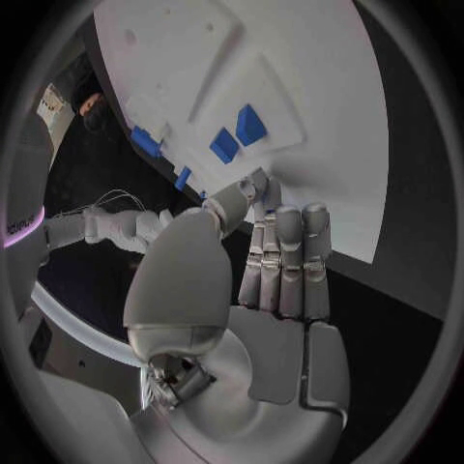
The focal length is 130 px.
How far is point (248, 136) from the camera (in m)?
0.07
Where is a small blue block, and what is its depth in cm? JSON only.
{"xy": [250, 128], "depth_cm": 7.0}
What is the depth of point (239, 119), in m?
0.07
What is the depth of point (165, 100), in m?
0.10
